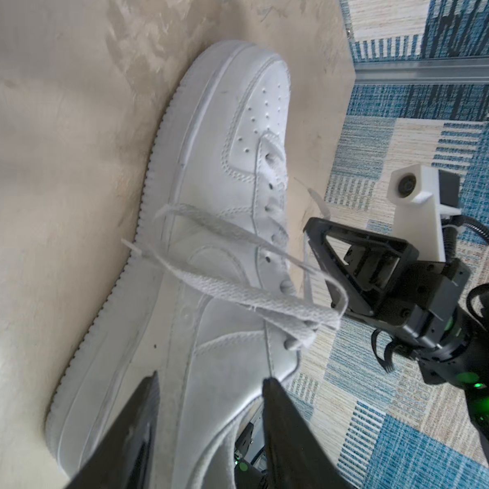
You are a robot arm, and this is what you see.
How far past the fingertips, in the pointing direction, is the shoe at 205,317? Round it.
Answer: 4 centimetres.
